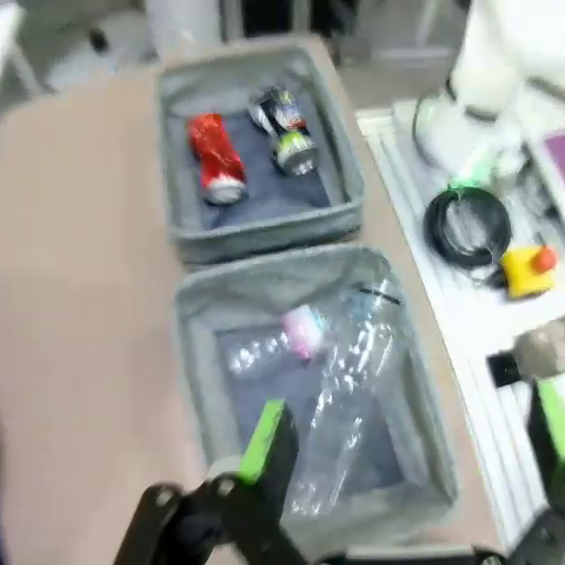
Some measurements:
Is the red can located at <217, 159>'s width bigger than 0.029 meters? Yes.
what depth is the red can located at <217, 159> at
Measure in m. The red can located at <217, 159> is at a depth of 0.49 meters.
